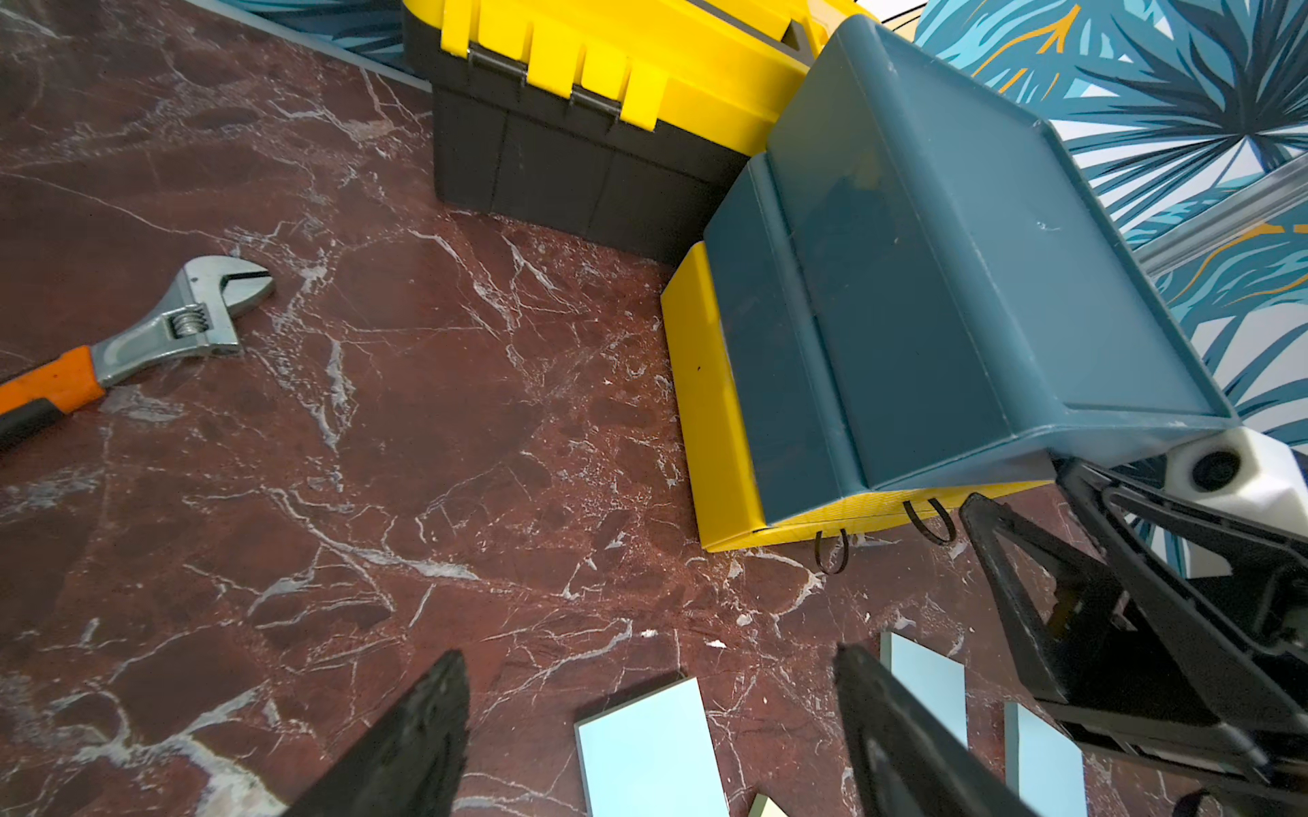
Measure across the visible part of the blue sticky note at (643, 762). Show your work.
True size ~ 7.8 cm
Edges: (583, 777), (712, 746)
Apparent size = sqrt((712 - 583)**2 + (777 - 746)**2) = 133 px
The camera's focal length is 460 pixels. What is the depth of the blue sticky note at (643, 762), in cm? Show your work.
Depth = focal length * true size / apparent size = 460 * 7.8 / 133 = 27.0 cm
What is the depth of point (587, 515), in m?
0.31
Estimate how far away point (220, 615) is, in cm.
21.5
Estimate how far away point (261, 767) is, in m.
0.20
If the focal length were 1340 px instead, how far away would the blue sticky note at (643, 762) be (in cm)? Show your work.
Depth = focal length * true size / apparent size = 1340 * 7.8 / 133 = 78.6 cm
